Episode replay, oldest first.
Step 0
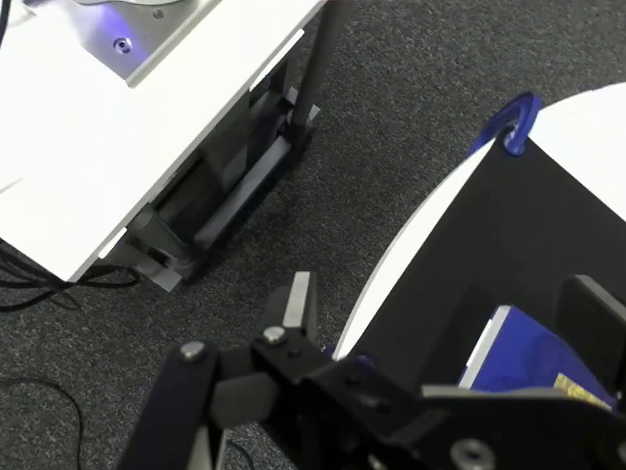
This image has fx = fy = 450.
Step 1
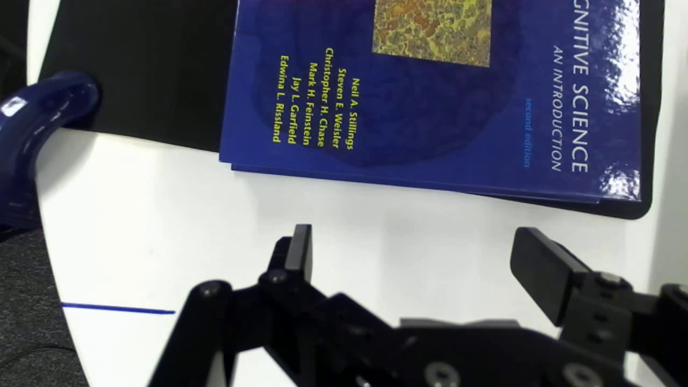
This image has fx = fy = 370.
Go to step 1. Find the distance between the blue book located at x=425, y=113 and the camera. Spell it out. two hundred nineteen millimetres
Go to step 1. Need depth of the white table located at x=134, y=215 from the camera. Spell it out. two hundred twenty-eight millimetres
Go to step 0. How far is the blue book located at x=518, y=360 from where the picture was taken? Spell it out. four hundred fifty-seven millimetres
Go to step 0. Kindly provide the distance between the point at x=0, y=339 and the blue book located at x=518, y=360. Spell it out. one thousand one hundred thirty-seven millimetres
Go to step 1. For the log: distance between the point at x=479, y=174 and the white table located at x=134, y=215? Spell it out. two hundred twelve millimetres
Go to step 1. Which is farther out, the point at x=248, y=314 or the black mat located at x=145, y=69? the black mat located at x=145, y=69
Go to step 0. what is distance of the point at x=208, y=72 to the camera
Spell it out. four hundred sixty-two millimetres
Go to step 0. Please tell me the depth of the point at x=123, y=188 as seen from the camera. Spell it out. four hundred thirty-two millimetres
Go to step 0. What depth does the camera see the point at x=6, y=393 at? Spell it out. one thousand eighty millimetres
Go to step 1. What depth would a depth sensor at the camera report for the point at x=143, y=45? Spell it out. two hundred thirty-nine millimetres
